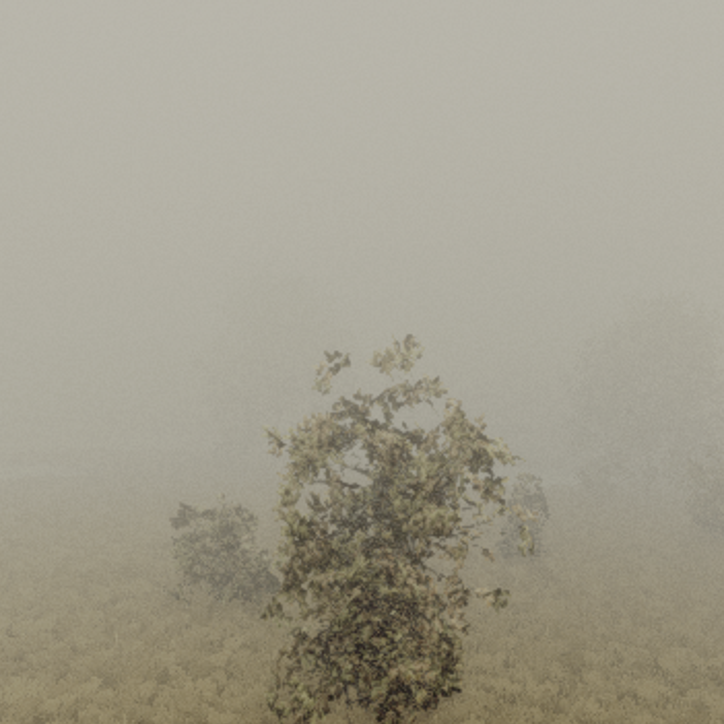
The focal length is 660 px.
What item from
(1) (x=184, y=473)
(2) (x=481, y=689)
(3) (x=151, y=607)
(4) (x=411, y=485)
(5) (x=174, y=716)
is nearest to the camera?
(4) (x=411, y=485)

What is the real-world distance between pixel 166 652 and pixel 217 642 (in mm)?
1639

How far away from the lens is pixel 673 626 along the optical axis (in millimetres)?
18282

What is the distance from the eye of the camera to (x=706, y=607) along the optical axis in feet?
66.1

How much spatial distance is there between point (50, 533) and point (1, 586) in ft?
23.7

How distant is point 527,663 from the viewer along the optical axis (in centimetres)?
1562

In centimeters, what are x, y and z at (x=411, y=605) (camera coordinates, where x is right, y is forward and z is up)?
(84, 1102, -403)

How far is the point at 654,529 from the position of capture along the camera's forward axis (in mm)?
34317

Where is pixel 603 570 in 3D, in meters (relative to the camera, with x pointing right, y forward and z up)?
(9.31, 25.32, -8.03)

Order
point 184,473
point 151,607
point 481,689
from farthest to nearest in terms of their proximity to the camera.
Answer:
point 184,473 → point 151,607 → point 481,689

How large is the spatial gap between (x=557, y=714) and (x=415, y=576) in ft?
18.2

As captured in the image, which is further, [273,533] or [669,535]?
[669,535]

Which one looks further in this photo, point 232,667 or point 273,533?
point 273,533

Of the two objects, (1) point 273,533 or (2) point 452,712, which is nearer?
(2) point 452,712

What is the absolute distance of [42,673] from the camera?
543 inches

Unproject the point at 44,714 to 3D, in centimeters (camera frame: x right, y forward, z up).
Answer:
(-570, 1230, -636)
